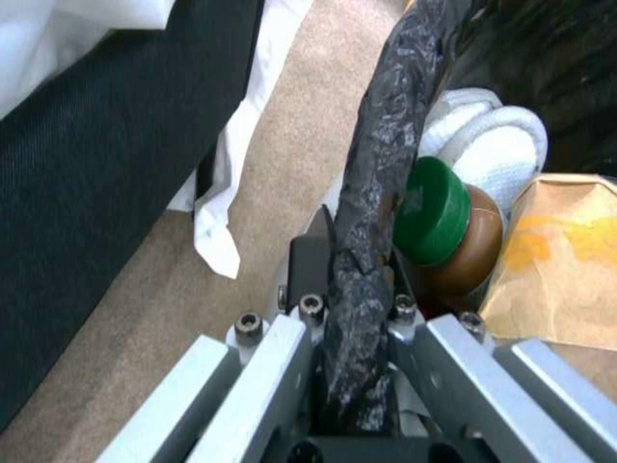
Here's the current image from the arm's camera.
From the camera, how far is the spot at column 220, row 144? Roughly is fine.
40 cm.
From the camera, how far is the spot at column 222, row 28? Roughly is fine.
23 cm.
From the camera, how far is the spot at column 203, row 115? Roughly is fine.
27 cm.
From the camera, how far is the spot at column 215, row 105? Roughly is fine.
28 cm.
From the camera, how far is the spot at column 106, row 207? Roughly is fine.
19 cm.
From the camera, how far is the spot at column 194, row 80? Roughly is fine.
23 cm.
